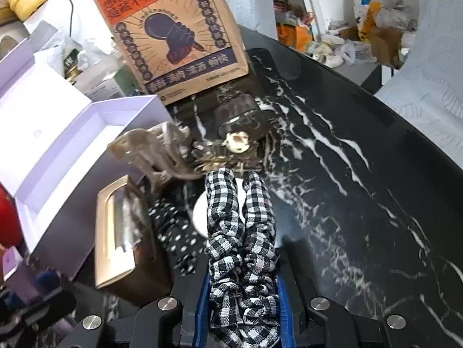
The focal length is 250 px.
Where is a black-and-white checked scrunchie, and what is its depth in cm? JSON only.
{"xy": [243, 255], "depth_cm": 10.0}
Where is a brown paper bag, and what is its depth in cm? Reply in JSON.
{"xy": [162, 4], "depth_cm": 24.9}
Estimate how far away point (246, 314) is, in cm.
8.4
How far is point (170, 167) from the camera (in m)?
0.207
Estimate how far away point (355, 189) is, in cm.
17.2
